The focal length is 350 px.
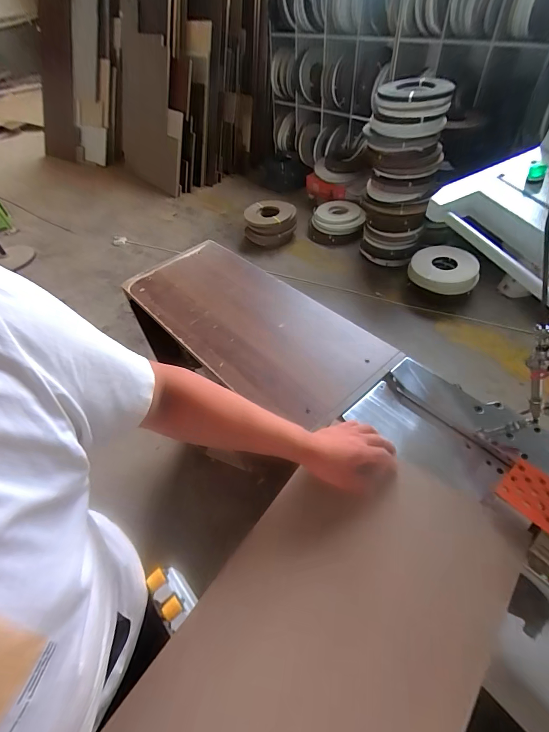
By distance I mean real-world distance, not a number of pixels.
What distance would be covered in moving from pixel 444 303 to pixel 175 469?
1.914 metres

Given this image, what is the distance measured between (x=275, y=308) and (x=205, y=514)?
1039 millimetres

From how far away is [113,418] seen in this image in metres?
0.332

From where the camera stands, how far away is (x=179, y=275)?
1.121 meters

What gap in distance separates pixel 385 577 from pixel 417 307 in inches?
84.40

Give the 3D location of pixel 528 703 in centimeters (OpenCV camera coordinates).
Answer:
(58.2, 77.3, 79.5)

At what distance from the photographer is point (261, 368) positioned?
0.817m

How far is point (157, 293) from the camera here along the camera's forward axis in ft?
3.420

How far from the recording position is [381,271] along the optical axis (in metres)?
2.620

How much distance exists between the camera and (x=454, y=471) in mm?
649

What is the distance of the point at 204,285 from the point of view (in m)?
1.062

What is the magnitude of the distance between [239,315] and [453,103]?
2257mm

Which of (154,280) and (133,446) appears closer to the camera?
(154,280)

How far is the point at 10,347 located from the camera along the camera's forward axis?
0.724 feet

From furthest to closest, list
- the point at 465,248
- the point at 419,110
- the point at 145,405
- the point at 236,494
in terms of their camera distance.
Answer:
the point at 465,248 > the point at 419,110 > the point at 236,494 > the point at 145,405

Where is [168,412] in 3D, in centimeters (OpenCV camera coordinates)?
(-14.6, 6.4, 47.6)

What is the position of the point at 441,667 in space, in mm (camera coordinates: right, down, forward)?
(213, 386, 444)

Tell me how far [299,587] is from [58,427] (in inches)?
17.21

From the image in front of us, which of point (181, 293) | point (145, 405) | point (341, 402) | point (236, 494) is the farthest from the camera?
point (236, 494)

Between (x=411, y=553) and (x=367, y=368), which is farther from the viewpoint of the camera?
(x=367, y=368)

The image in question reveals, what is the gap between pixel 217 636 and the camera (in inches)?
19.36

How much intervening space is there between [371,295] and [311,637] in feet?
7.506

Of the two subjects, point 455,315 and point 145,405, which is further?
point 455,315
